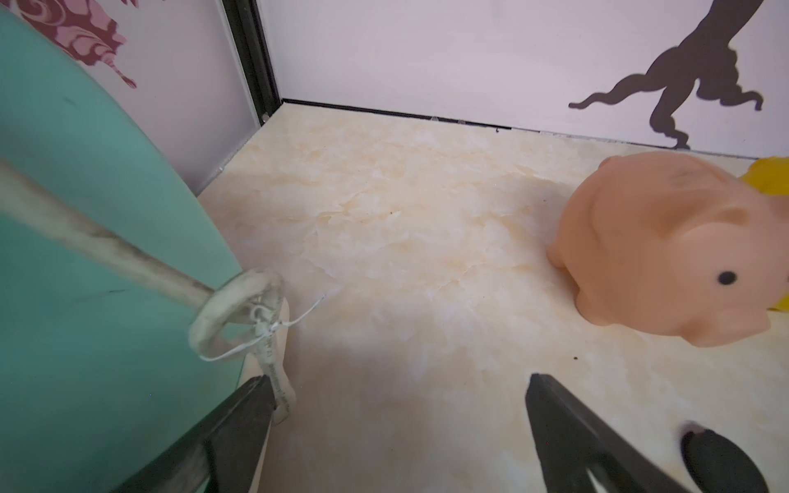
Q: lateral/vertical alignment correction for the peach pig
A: Shift it 14.2 cm right and 1.6 cm up.
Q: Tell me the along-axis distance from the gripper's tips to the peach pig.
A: Roughly 6.4 cm ahead of the tips.
